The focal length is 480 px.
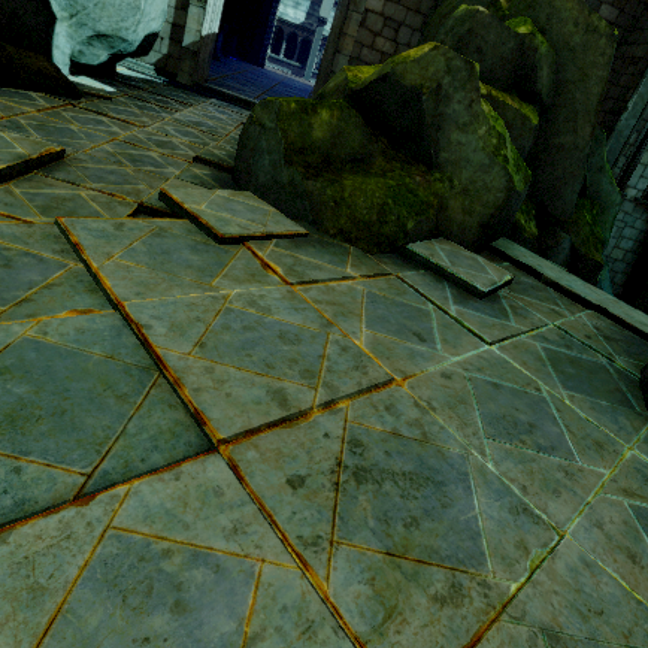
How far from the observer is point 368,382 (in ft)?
9.81

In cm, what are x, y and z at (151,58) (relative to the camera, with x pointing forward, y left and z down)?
(1043, 376, -586)

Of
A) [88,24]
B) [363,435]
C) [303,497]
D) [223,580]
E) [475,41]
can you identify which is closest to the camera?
[223,580]

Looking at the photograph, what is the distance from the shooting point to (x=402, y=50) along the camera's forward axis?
10155 millimetres

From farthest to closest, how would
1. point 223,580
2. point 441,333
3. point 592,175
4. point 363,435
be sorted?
point 592,175, point 441,333, point 363,435, point 223,580

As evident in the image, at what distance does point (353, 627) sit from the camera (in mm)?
1784

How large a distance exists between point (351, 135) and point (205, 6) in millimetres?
6662

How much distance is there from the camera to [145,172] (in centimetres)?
525

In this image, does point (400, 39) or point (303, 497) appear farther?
point (400, 39)

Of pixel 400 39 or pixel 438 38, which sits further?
pixel 400 39

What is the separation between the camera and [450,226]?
5.77 meters

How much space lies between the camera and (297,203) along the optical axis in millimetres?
5202

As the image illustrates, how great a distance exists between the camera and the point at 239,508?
2.07 m

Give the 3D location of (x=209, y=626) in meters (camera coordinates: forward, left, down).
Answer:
(1.69, 0.36, 0.96)

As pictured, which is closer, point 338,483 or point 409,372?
point 338,483

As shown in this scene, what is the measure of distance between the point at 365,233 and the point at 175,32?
26.8ft

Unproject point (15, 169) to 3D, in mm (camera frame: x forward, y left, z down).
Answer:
(4193, 2574, -1323)

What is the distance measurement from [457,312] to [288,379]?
215cm

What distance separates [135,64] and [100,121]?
511 centimetres

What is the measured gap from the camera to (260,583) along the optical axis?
1845 mm

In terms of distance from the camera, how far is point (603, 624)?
2.02 metres

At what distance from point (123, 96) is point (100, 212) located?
204 inches

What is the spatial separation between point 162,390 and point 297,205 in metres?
3.18
